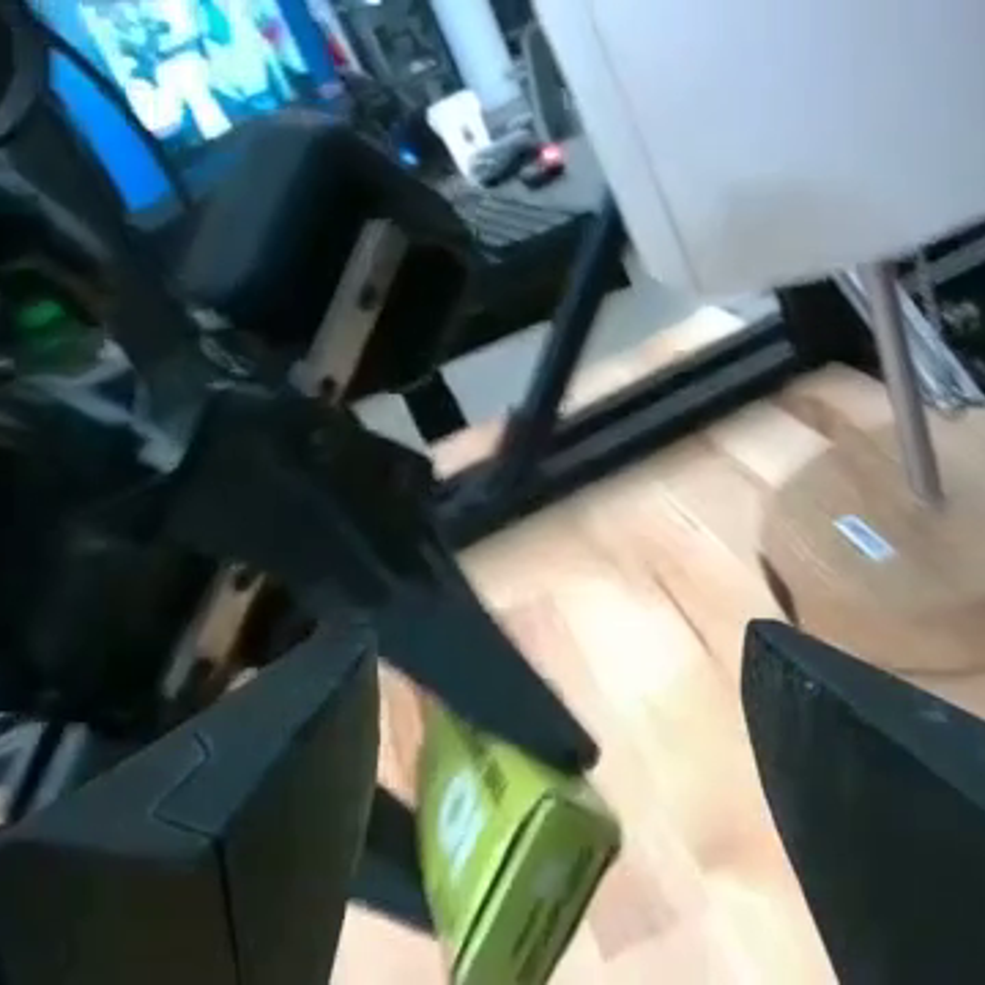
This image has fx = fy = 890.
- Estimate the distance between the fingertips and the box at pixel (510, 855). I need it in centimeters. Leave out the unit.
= 2.9
